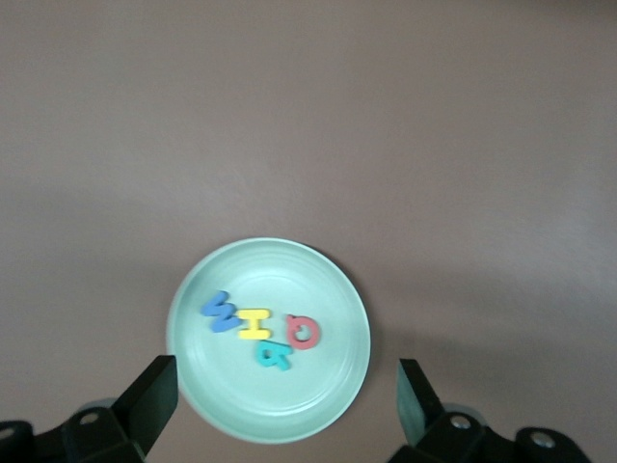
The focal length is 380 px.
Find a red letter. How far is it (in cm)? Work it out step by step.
Position in the image: (303, 332)
Edge pixels: (286, 332), (319, 332)
Size in the image = 319 - 286 = 33 px
Real size: about 3.3 cm
Distance from the camera = focal length * real size / size in the image = 380 * 3.3 / 33 = 38.0 cm
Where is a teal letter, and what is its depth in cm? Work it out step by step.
Position in the image: (274, 355)
Edge pixels: (255, 351), (286, 357)
Size in the image = sqrt((286 - 255)^2 + (357 - 351)^2) = 32 px
Real size: about 3.2 cm
Distance from the camera = focal length * real size / size in the image = 380 * 3.2 / 32 = 38.0 cm
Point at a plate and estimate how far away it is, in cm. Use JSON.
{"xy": [322, 387], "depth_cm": 37.3}
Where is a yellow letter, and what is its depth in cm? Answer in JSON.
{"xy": [254, 324], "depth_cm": 37.8}
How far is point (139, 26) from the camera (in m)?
0.405
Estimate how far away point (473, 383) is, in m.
0.365
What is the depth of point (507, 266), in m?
0.363
